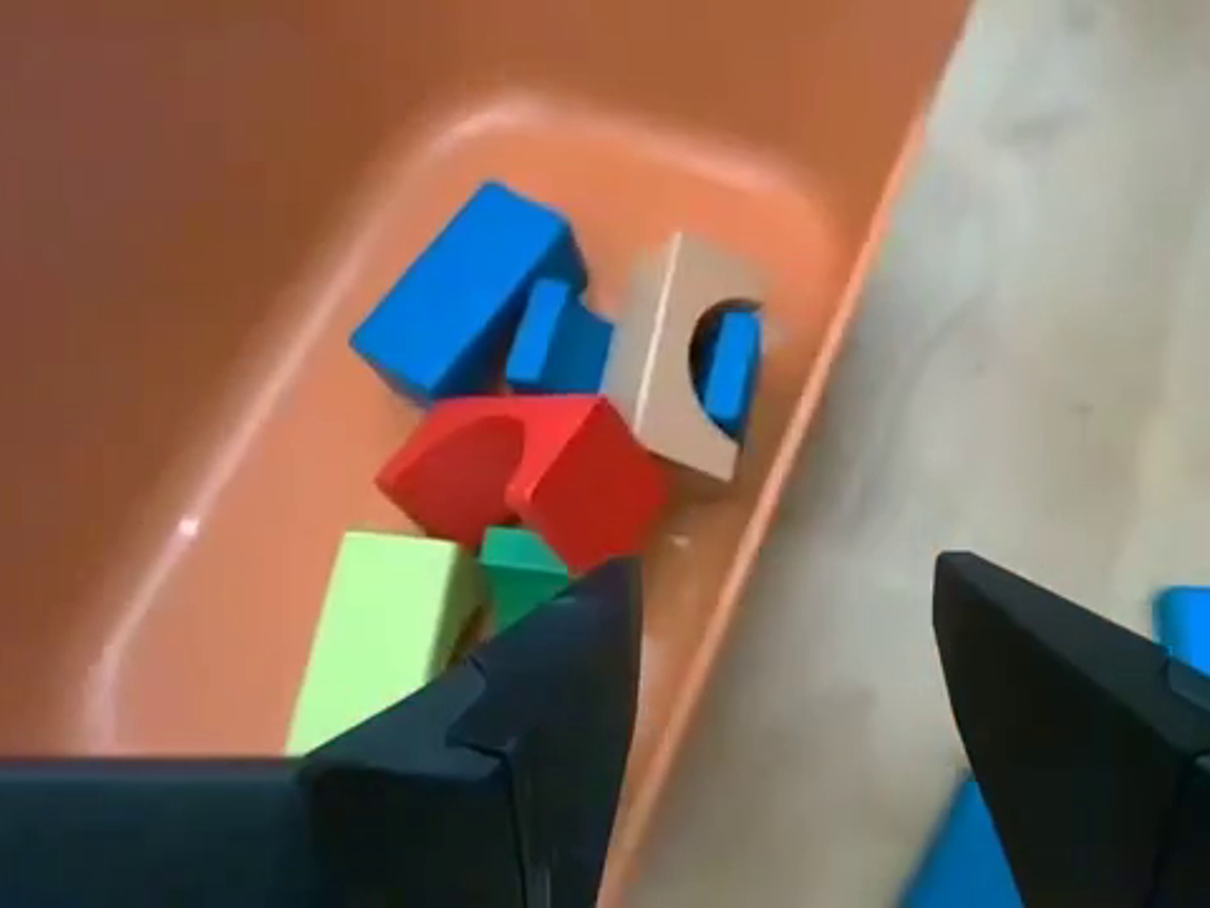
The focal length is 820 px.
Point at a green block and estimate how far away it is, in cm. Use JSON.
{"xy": [402, 588], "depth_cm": 19.1}
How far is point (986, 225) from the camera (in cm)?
25.4
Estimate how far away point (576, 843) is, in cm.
7.5
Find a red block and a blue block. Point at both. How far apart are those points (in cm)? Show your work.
Red block: at (533, 457), depth ≈ 17.0 cm
Blue block: at (437, 329), depth ≈ 21.6 cm
Gap in the image plane ≈ 5.0 cm
Depth gap = 21.6 − 17.0 = 4.6 cm
Total distance = √(gap in the image plane² + depth gap²) = √(5.0² + 4.6²) = 6.8 cm
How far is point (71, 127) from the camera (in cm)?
18.7
